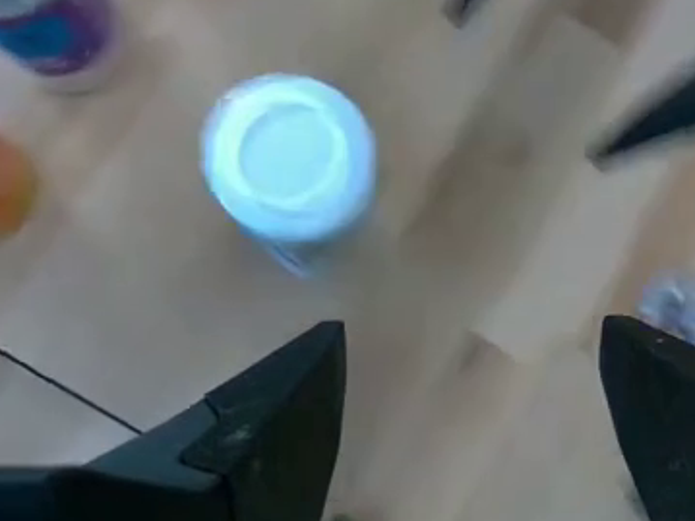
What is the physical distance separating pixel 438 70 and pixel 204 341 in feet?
0.520

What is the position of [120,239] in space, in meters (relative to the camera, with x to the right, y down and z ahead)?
(-0.094, -0.009, 0.272)

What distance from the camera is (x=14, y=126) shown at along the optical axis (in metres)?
0.276

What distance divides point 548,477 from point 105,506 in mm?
308

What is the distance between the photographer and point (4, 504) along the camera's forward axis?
0.038 m

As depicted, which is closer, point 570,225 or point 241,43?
point 241,43

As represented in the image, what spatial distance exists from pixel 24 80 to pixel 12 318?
3.96 inches

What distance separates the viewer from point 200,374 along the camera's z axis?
0.268 m

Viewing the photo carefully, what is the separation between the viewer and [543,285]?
320 mm

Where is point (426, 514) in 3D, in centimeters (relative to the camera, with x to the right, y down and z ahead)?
(3.9, 12.3, 30.8)

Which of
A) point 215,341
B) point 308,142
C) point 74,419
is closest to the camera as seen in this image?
point 308,142

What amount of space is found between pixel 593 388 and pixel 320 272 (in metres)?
0.157

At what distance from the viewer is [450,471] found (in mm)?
310

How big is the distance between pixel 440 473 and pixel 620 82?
9.11 inches

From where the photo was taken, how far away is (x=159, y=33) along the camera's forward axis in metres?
0.281

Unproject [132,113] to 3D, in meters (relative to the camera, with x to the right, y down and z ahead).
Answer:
(-0.092, -0.064, 0.277)

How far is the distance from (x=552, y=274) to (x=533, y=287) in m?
0.013

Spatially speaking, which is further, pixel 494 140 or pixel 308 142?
pixel 494 140

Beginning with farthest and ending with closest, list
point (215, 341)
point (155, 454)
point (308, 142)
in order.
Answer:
point (215, 341), point (308, 142), point (155, 454)

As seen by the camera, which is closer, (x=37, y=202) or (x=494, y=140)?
(x=37, y=202)

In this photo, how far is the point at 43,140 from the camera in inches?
10.83

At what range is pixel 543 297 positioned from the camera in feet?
1.048

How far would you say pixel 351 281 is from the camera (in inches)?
10.77
